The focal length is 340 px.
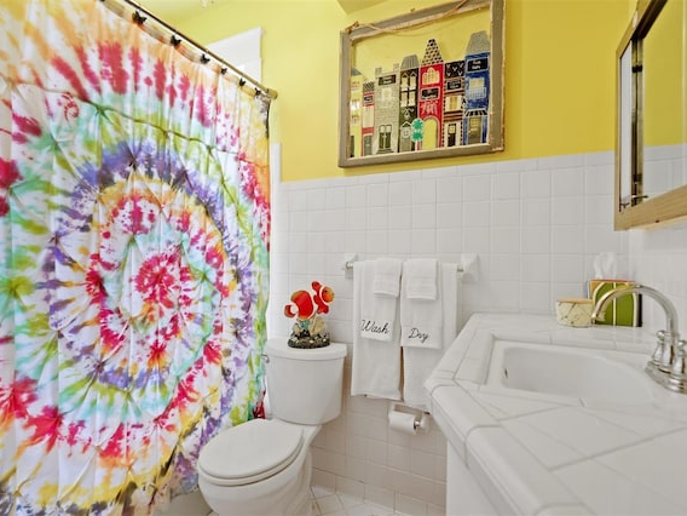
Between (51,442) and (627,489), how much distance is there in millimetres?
1316

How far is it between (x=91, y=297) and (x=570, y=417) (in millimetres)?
1259

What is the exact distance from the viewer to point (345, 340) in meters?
1.66

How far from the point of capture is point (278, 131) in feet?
6.11

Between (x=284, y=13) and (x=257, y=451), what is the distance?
2.11 meters

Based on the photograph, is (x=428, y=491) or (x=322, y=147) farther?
(x=322, y=147)

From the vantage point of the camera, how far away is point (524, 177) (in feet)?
4.52

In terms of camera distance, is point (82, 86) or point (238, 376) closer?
point (82, 86)

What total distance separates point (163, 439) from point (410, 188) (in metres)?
1.43

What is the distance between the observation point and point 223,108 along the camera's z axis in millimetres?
1548

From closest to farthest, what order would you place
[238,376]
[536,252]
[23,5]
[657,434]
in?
[657,434], [23,5], [536,252], [238,376]

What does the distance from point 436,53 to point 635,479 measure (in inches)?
64.1

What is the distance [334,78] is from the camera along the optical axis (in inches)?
67.9

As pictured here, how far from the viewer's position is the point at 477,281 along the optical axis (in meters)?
1.43

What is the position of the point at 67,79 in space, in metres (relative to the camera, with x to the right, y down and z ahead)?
(-0.82, -0.53, 1.00)

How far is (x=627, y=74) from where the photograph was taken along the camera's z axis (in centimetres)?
108

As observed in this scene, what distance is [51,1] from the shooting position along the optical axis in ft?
3.16

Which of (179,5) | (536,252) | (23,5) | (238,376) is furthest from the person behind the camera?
(179,5)

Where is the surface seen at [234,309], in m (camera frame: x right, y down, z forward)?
(-0.51, 0.24, 1.58)

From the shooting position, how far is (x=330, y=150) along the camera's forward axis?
1737 mm

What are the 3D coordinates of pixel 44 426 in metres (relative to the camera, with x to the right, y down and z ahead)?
(-0.84, 0.47, 0.95)

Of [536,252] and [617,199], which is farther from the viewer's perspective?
[536,252]

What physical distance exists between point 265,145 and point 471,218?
1.10 m
